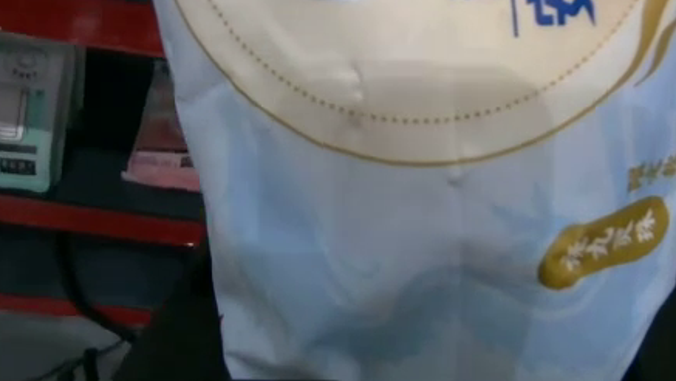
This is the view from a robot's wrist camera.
The surface at (17,293) is at a depth of 107 cm.
Measured from the camera, the surface at (143,123) is 76 cm away.
Of the surface at (113,319) and the surface at (45,64), nearest the camera position is the surface at (45,64).
Looking at the surface at (65,19) and the surface at (133,316), the one further back is the surface at (133,316).
Relative to the camera, the surface at (102,260) sits at a depth of 110 cm.
